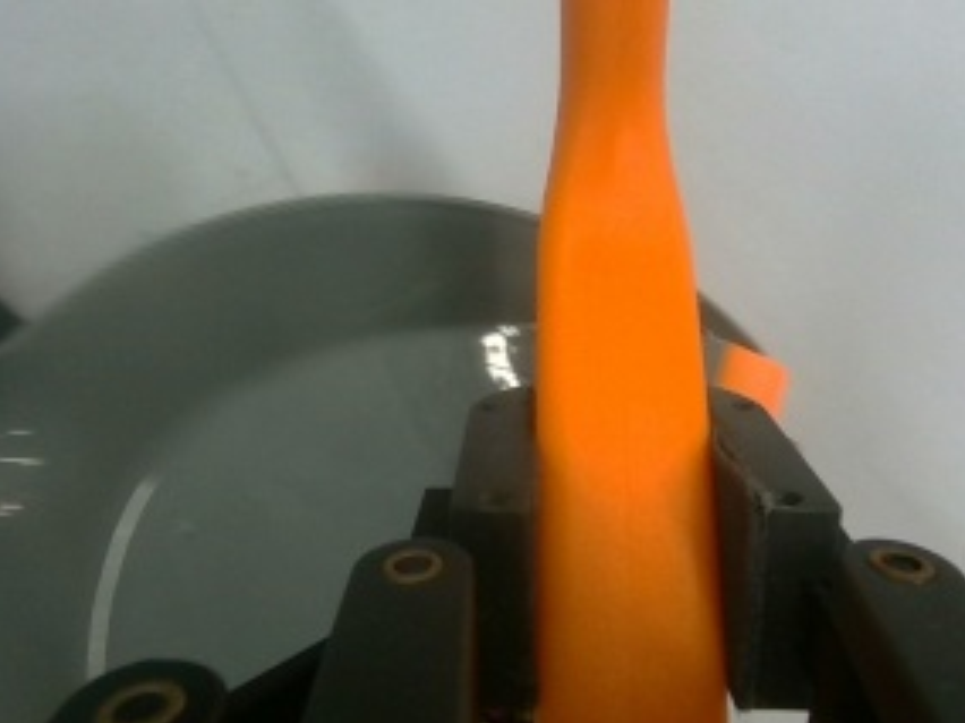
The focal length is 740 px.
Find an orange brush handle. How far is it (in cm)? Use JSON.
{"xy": [630, 626], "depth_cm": 8.2}
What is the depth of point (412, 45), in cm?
22.5
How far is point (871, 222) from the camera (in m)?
0.196
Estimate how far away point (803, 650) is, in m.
0.078
